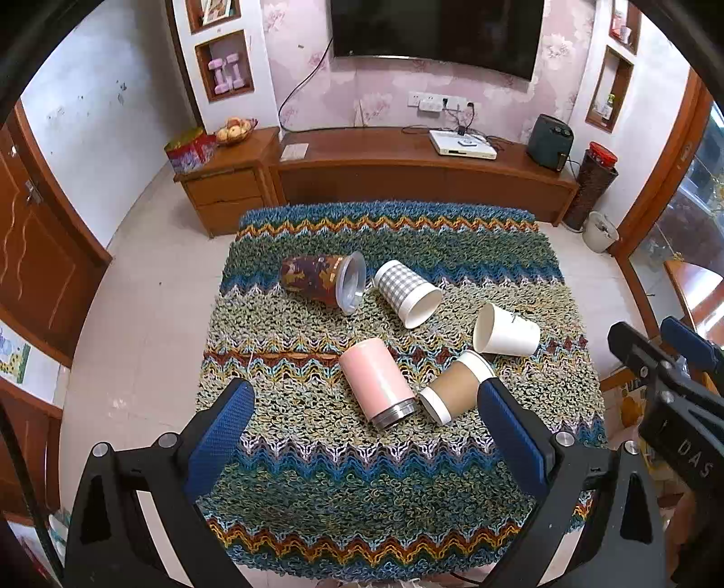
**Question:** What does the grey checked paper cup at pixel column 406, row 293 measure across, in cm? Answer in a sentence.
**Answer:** The real width of the grey checked paper cup at pixel column 406, row 293 is roughly 5.8 centimetres.

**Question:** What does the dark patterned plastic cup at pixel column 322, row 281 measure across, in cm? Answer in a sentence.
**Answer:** The real width of the dark patterned plastic cup at pixel column 322, row 281 is roughly 7.1 centimetres.

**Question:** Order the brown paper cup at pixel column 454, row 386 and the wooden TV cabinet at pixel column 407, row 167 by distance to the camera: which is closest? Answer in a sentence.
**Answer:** Out of the brown paper cup at pixel column 454, row 386 and the wooden TV cabinet at pixel column 407, row 167, closest to the camera is the brown paper cup.

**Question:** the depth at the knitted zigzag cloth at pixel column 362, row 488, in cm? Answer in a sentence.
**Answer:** Looking through the camera, the knitted zigzag cloth at pixel column 362, row 488 is about 28.8 centimetres away.

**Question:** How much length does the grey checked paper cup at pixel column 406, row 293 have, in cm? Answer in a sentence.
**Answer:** The maximum extent of the grey checked paper cup at pixel column 406, row 293 is roughly 10.0 centimetres.

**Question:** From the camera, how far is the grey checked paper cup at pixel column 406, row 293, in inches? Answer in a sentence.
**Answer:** From the lens, the grey checked paper cup at pixel column 406, row 293 is about 14.1 inches away.

